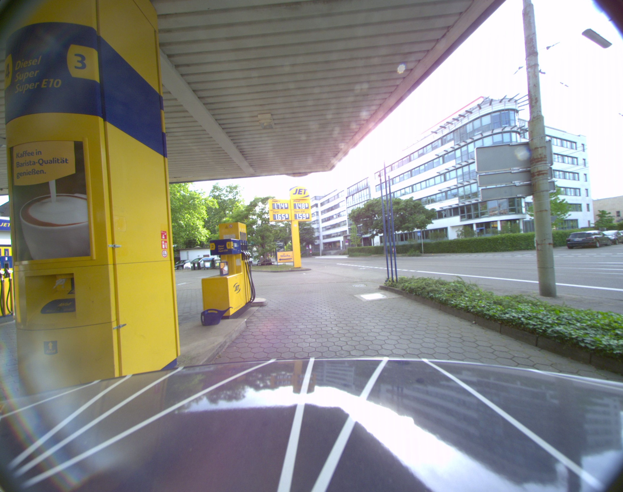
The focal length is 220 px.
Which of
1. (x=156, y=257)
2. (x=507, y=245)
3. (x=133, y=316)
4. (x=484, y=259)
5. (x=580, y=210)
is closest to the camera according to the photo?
(x=133, y=316)

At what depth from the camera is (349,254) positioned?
2056 inches

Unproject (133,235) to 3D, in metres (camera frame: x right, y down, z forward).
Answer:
(-1.85, -0.14, 2.25)

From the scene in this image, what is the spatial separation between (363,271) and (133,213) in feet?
53.4

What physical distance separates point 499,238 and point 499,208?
9.95 m

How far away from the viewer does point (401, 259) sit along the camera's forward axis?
87.5ft

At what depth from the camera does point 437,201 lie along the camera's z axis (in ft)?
128

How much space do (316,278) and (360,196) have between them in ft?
161

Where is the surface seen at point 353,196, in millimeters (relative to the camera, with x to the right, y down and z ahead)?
(11671, -14762, 62398)

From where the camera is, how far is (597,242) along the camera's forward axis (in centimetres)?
2075

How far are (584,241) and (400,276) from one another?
21.8m

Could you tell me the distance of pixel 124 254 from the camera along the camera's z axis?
84.2 inches

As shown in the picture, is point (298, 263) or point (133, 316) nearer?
point (133, 316)

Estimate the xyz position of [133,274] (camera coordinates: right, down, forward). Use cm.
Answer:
(-183, 27, 224)

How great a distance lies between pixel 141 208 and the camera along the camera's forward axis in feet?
7.86

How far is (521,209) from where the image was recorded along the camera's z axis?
102 ft

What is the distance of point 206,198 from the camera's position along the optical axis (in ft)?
129

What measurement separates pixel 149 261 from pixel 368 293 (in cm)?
729

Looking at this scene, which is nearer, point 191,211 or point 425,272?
point 425,272

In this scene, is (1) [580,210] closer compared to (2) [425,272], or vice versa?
(2) [425,272]

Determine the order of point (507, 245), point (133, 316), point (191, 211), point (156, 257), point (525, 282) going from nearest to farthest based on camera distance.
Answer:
point (133, 316) → point (156, 257) → point (525, 282) → point (507, 245) → point (191, 211)

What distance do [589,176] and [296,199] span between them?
65402 mm

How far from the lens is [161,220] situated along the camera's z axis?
106 inches
